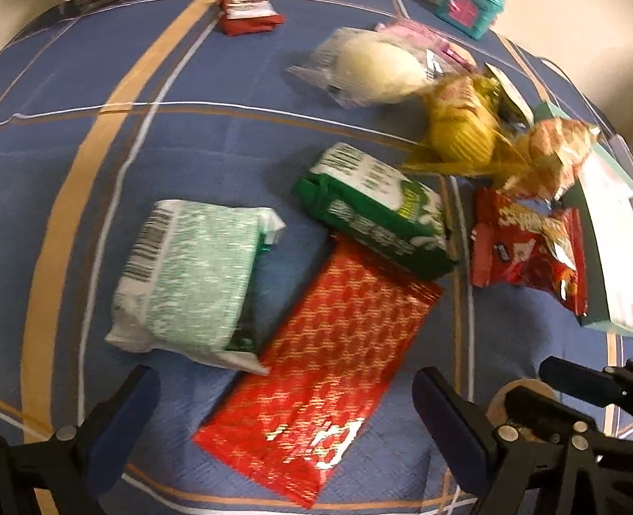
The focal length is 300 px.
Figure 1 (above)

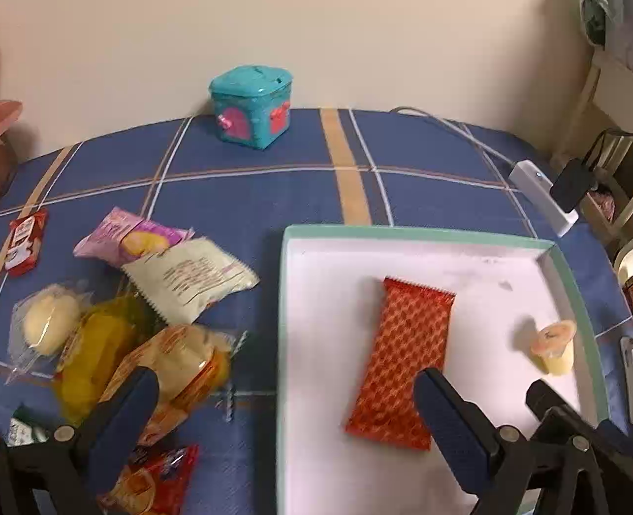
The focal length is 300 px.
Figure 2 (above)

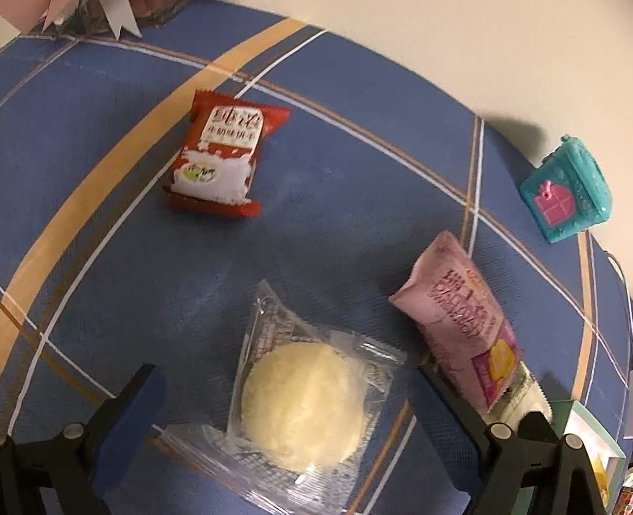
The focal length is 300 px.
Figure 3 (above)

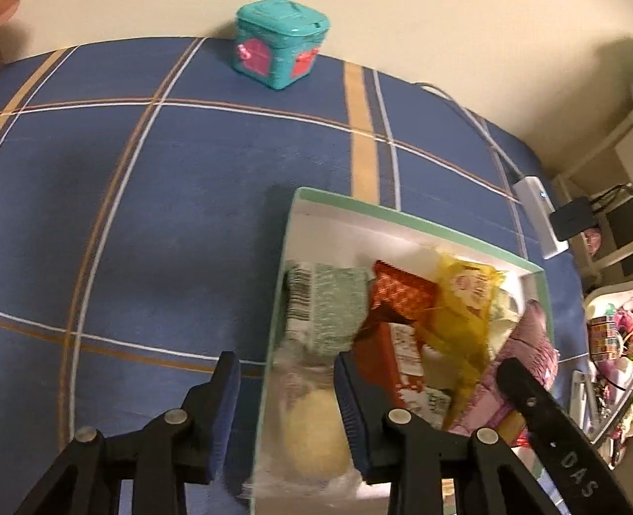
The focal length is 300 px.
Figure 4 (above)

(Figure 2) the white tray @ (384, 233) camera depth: 0.248m
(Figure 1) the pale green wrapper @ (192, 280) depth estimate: 0.105m
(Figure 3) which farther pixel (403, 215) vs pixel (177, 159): pixel (403, 215)
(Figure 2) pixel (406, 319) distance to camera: 0.212m
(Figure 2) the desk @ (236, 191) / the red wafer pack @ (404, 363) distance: 0.225m
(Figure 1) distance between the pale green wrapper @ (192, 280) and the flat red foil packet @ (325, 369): 0.065m
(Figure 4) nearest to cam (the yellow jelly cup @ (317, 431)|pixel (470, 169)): the yellow jelly cup @ (317, 431)
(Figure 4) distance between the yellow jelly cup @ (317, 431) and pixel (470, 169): 0.343m
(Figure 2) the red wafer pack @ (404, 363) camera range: 0.194m
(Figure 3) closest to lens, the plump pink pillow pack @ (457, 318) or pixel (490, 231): the plump pink pillow pack @ (457, 318)
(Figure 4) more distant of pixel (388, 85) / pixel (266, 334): pixel (388, 85)
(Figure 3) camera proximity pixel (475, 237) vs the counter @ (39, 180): the counter @ (39, 180)
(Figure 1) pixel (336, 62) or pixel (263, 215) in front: pixel (263, 215)
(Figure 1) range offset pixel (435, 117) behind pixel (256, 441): 0.053m
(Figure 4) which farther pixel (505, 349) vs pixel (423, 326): pixel (423, 326)
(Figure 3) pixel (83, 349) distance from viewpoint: 0.113m
